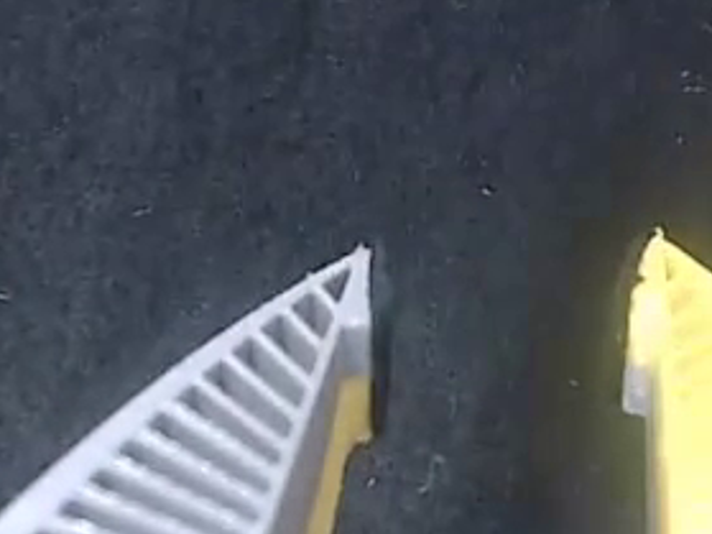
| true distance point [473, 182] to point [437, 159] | 6 mm |
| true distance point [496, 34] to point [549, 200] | 26 mm |
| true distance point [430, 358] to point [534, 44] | 49 mm |
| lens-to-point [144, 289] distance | 178 mm |
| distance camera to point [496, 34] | 171 mm |
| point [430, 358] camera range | 174 mm |
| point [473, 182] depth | 172 mm |
